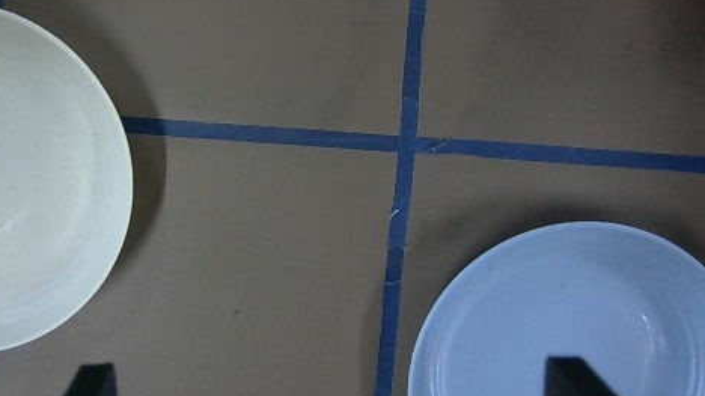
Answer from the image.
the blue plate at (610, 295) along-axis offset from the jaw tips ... 0.259 m
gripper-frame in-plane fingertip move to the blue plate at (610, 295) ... 0.192 m to the right; 0.076 m down
